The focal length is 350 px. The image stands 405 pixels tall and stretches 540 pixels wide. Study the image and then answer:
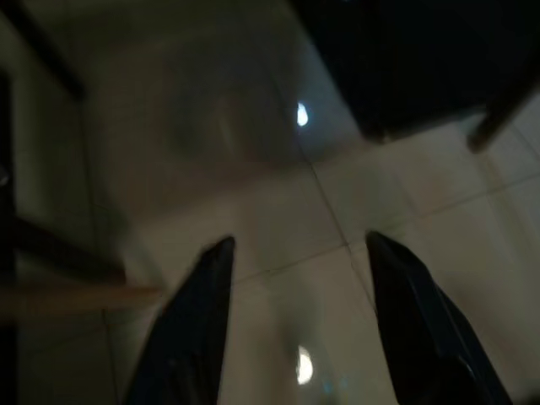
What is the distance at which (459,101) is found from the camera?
92.2 centimetres

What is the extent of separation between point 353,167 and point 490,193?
0.341 meters

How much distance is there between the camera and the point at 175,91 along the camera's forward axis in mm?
944

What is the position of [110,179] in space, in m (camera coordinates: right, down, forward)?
(-0.405, -0.056, 0.854)

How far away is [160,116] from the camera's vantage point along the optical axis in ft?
3.000

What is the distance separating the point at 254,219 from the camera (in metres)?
0.819

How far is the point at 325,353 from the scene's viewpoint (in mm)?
696

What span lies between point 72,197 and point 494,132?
103.5cm

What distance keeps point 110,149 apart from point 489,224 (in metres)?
0.955

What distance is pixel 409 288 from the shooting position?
0.253 feet

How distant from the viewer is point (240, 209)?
0.829 meters

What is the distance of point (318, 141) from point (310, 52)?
297mm

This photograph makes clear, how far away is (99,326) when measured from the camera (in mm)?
759

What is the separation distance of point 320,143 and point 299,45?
331mm

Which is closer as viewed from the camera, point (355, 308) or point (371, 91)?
point (355, 308)

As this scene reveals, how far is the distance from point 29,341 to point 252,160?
65.4 cm

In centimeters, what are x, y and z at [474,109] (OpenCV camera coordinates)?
(54.1, -24.9, 91.7)

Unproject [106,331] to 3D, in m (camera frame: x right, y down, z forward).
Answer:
(-0.367, 0.286, 0.756)

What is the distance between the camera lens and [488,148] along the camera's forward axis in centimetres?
88.0
